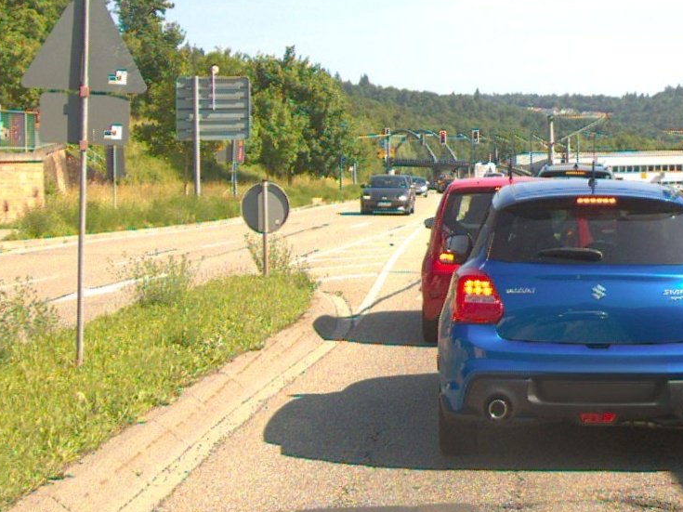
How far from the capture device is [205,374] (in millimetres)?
10473

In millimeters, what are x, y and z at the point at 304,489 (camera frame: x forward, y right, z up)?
(7616, -179, -1105)

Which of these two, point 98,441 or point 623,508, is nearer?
point 623,508

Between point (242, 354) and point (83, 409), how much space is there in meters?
3.14

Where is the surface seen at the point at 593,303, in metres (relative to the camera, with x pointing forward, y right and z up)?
(7.79, 1.32, -0.24)

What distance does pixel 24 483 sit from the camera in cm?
680

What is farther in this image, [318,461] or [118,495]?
[318,461]

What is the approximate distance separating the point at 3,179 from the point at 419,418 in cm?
2916

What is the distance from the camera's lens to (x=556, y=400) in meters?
7.79

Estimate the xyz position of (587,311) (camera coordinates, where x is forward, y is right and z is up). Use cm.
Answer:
(779, 128, -28)

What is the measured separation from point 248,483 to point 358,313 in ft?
29.8

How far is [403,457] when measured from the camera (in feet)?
27.1

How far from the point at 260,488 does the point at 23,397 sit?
1.98 m

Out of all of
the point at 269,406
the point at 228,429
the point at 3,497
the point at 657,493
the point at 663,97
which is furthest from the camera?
the point at 663,97

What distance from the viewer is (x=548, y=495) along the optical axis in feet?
24.7

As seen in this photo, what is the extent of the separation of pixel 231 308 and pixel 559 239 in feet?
19.3

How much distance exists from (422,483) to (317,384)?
3.61 meters

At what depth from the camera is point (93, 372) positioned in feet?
32.8

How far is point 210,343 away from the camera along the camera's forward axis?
11.7 metres

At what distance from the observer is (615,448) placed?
8.06 metres

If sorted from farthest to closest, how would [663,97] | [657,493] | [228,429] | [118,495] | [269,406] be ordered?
[663,97] > [269,406] > [228,429] > [657,493] > [118,495]

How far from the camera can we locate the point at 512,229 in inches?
313

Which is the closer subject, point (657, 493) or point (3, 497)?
point (3, 497)
